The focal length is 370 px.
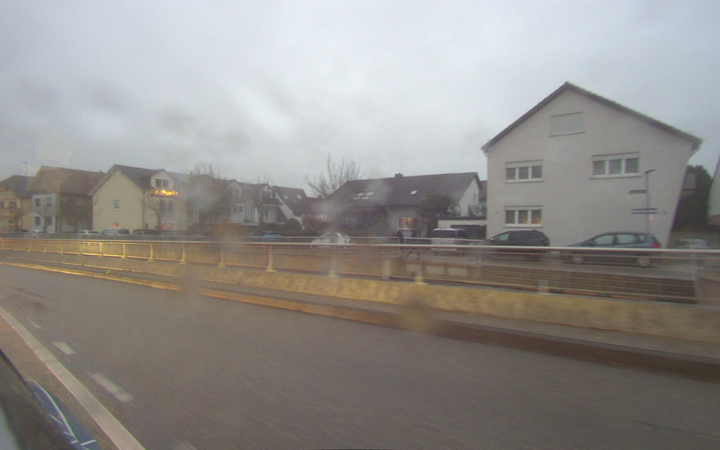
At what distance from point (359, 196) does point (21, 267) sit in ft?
53.5

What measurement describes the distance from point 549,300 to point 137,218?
46806mm

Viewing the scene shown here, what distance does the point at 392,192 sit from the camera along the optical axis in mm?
42600

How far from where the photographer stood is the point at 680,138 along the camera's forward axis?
19.4m

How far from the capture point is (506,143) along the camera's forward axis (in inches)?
951

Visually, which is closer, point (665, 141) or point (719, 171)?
point (665, 141)

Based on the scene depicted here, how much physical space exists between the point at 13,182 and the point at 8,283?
68.3 metres

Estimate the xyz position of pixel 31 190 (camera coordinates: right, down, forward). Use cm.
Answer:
(-4949, -495, 5740)

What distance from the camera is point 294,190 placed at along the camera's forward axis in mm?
79415

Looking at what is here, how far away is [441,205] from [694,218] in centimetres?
3061

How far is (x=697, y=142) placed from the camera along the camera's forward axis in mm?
19157

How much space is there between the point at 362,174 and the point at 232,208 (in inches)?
1226

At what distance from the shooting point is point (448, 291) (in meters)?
14.9

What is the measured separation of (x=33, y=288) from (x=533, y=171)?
2449 centimetres

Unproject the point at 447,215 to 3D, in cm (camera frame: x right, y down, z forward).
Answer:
(842, -73, 3400)

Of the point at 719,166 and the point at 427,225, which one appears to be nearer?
the point at 427,225

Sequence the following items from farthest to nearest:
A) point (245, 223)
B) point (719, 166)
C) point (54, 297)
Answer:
point (245, 223)
point (719, 166)
point (54, 297)

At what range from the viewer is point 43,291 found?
9.82 m

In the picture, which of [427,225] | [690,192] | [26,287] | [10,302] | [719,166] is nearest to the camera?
[10,302]

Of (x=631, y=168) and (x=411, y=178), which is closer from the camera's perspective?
(x=631, y=168)

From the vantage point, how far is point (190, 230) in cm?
4128

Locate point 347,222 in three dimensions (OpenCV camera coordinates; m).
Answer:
(-0.85, -0.13, 45.85)

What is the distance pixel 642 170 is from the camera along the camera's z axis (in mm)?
20228
